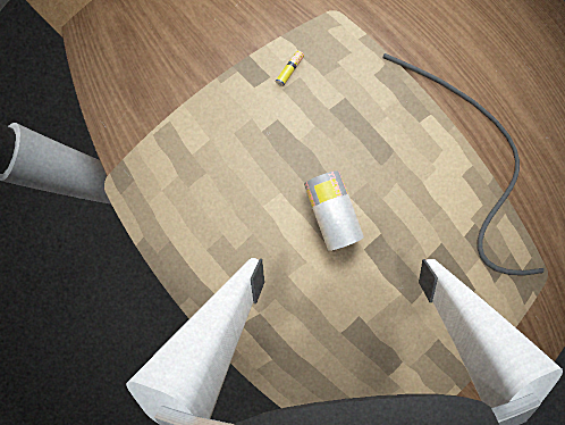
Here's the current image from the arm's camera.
Looking through the camera, the spot at x=99, y=209 is about 1016 mm away.
The range from the camera to the battery located at x=334, y=210 is 210 mm.
Judging by eye, the spot at x=444, y=365 is 224 mm from the camera.
